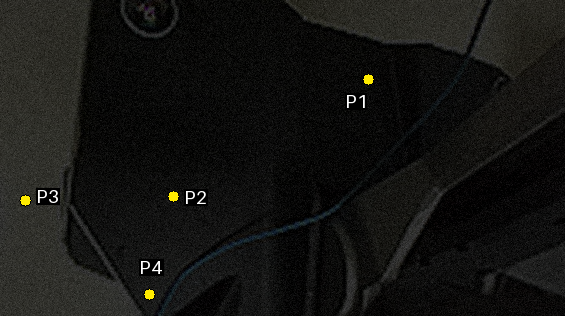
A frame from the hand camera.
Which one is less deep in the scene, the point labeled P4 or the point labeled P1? The point labeled P4 sits closer.
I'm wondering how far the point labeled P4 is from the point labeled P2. Around 3.7 in, point to point.
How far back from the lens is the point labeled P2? I'd say 12.2 in.
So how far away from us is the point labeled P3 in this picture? The depth is 20.6 in.
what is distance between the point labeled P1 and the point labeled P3 That's roughly 24.0 in.
